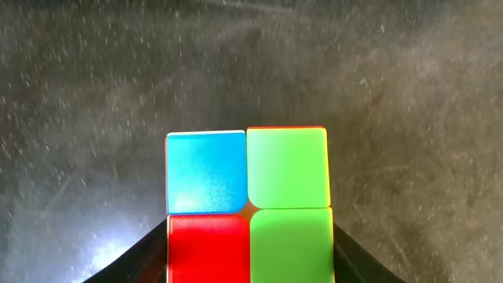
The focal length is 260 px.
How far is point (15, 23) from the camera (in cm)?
16.5
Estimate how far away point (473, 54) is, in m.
0.208
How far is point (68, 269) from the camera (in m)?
0.146
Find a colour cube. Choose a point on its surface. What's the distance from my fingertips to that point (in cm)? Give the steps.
Where the fingertips would meet: pixel (250, 223), depth: about 9.9 cm
Colour cube: pixel (262, 166), depth: about 7.9 cm
Ahead = object depth - fingertip depth = 7.9 - 9.9 = -2.0 cm
Right of the fingertips: about 0.4 cm
Down from the fingertips: about -2.4 cm
Straight-line distance = sqrt(ahead^2 + right^2 + down^2) = sqrt((-2.0)^2 + 0.4^2 + (-2.4)^2) = 3.1 cm
